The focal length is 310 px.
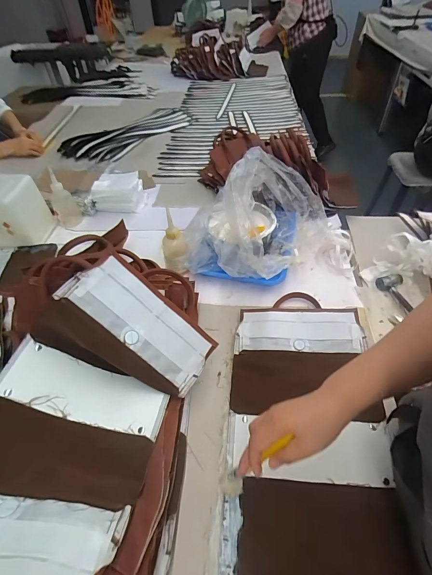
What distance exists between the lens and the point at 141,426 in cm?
45.8

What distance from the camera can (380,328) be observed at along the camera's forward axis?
644 mm

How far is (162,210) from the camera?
975mm

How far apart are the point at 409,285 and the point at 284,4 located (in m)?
2.44

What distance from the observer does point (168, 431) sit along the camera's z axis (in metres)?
0.46

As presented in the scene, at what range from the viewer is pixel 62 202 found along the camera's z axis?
884 millimetres

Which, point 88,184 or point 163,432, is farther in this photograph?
point 88,184

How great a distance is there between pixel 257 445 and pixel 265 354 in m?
0.24

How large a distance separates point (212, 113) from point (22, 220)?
115.7 centimetres

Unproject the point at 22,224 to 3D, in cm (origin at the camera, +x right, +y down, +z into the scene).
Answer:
(-48.9, -15.9, 79.1)

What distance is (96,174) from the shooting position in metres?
1.05

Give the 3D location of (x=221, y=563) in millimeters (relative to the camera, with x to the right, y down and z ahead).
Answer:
(7, 354, 400)

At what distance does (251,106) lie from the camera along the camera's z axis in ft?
5.16

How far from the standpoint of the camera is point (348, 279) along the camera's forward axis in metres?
0.71

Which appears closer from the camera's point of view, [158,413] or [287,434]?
[287,434]

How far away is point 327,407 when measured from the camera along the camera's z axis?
1.165 feet

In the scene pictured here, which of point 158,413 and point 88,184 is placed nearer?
point 158,413

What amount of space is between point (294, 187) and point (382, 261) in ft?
0.92

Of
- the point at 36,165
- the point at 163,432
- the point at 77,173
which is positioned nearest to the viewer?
the point at 163,432

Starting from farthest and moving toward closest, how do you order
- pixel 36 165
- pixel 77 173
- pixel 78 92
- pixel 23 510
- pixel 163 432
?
pixel 78 92, pixel 36 165, pixel 77 173, pixel 163 432, pixel 23 510

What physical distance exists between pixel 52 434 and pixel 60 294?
19.2cm

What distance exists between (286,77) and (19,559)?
2329mm

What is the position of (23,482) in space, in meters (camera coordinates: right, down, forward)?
(-0.216, 0.220, 0.352)
